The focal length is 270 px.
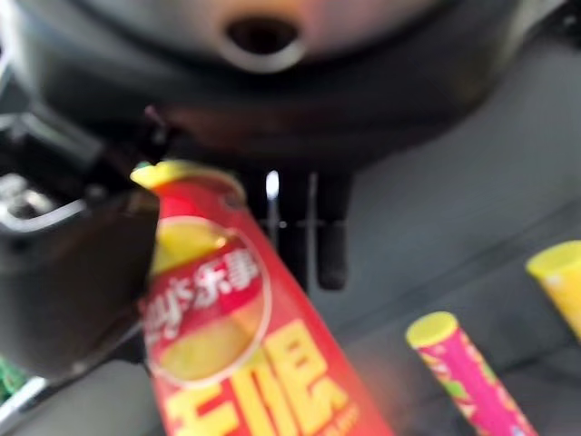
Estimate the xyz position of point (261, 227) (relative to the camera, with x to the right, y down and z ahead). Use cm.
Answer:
(-1.2, 0.0, 12.2)

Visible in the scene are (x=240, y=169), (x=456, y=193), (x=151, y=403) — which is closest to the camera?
(x=240, y=169)

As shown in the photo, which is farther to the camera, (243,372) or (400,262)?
(400,262)

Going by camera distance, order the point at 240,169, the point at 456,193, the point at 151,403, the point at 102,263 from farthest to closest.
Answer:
the point at 151,403 → the point at 456,193 → the point at 240,169 → the point at 102,263

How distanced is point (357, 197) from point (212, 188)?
0.484 meters

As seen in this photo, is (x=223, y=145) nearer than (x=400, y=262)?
Yes

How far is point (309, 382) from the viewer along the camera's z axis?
0.075 m

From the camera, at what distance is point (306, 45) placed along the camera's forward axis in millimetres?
43

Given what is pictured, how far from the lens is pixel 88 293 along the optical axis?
2.64 inches

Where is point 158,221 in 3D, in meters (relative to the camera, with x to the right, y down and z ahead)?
(-0.036, -0.002, 0.074)

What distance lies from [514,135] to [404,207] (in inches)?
8.00

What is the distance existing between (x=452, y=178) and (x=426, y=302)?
0.775ft

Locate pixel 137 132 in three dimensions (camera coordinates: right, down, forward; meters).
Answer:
(-0.035, -0.022, 0.062)

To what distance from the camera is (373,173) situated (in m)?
0.530

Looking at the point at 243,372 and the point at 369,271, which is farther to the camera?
the point at 369,271

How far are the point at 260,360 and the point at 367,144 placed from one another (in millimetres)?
62

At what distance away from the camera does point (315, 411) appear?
0.074m

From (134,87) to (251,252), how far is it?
0.177 ft

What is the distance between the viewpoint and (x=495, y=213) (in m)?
0.469

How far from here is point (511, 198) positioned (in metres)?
0.459

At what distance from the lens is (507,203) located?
18.19 inches

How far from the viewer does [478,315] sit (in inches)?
19.47
